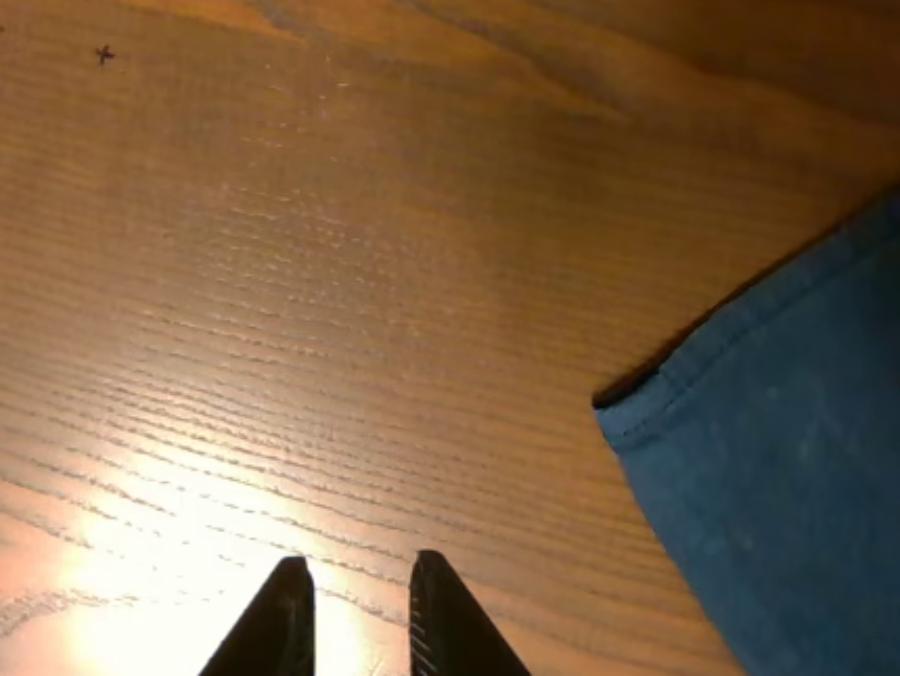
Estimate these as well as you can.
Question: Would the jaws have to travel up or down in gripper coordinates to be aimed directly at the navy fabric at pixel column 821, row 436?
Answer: down

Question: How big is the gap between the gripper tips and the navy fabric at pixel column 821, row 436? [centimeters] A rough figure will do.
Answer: 18 cm

